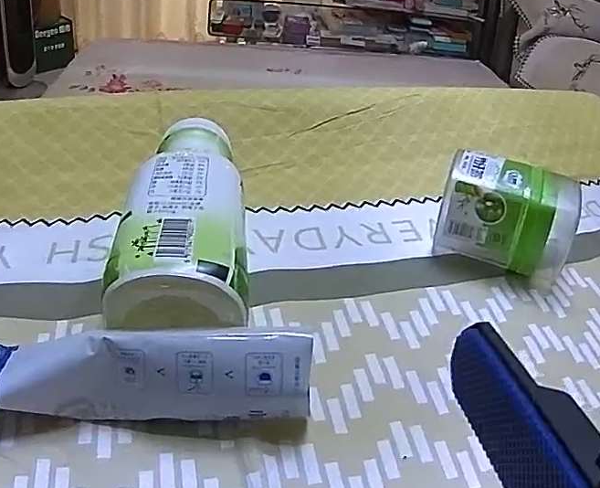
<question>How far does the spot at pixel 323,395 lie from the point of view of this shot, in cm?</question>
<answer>Roughly 20.9 cm.</answer>
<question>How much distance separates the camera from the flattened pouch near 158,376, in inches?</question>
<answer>Roughly 6.9 in.</answer>
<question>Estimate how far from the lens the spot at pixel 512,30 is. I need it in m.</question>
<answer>Roughly 2.135 m.</answer>
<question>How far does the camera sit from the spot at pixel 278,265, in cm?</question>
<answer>Roughly 26.9 cm.</answer>
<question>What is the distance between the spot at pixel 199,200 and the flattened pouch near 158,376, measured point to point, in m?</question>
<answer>Roughly 0.072 m.</answer>
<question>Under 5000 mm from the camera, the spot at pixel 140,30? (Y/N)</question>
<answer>Y.</answer>
